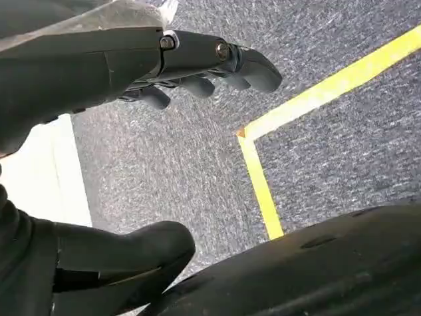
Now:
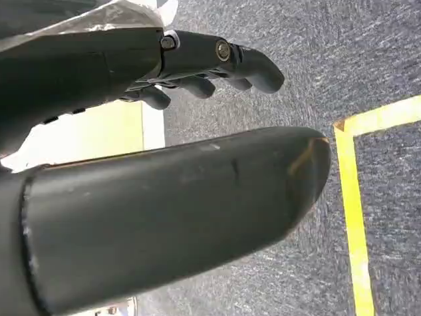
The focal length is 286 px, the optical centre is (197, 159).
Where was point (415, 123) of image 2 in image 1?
[294, 120]
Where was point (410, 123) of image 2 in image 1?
[290, 121]
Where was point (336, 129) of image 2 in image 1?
[239, 137]
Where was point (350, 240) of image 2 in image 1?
[269, 230]
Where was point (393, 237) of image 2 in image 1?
[299, 216]
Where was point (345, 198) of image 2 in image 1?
[258, 194]
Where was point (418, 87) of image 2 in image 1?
[289, 93]
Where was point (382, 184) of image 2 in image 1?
[282, 175]
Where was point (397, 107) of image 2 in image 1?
[279, 110]
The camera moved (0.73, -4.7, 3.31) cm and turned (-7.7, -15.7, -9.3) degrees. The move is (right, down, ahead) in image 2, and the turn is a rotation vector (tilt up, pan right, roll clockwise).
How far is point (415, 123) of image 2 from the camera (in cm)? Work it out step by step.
Match in image 1: (294, 120)
Lens distortion: small
Without the rotation = (294, 120) rotated by (7.7, 15.7, 9.3) degrees = (407, 97)
Parallax in y = 97 - 123 = -26 px
Pixels from centre = 97 - 159 = -62 px
Depth = (focal length × move down - pixels from centre × move ahead) / parallax = (286 × (-4.7) - (-62) × 3.31) / (-26) = (-1344.2 - (-205.22)) / (-26) = -1138.98 / (-26) = 43.8 cm
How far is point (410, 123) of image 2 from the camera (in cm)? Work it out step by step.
Match in image 1: (290, 121)
Lens distortion: small
Without the rotation = (290, 121) rotated by (7.7, 15.7, 9.3) degrees = (401, 98)
Parallax in y = 98 - 123 = -25 px
Pixels from centre = 98 - 159 = -61 px
Depth = (focal length × move down - pixels from centre × move ahead) / parallax = (286 × (-4.7) - (-61) × 3.31) / (-25) = (-1344.2 - (-201.91)) / (-25) = -1142.29 / (-25) = 45.7 cm
